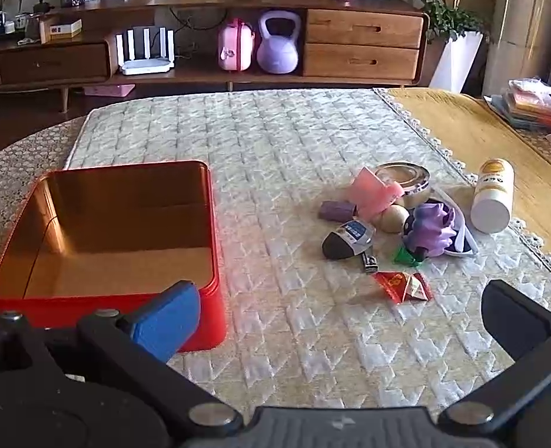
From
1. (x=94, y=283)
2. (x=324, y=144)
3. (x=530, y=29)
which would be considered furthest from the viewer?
(x=530, y=29)

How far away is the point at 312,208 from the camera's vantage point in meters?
0.48

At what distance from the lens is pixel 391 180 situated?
1.572 ft

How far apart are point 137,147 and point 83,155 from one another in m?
0.08

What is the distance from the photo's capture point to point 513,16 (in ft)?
5.26

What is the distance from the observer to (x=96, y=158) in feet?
1.84

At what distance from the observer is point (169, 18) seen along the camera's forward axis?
186.6cm

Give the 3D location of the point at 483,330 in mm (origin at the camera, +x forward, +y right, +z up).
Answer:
(336, 172, -94)

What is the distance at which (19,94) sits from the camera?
76.74 inches

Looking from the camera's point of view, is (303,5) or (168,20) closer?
(303,5)

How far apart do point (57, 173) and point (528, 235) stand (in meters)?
0.51

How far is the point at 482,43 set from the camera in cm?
179.1

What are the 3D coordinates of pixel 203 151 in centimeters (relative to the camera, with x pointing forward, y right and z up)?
(58.3, -9.7, 9.5)

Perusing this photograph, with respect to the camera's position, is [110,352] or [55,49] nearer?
[110,352]

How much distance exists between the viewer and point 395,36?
167.8cm

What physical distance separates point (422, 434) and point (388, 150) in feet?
1.88

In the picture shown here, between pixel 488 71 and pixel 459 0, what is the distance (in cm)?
37.9

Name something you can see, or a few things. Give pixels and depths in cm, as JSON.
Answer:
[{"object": "red tin", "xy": [111, 246], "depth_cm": 42.2}]
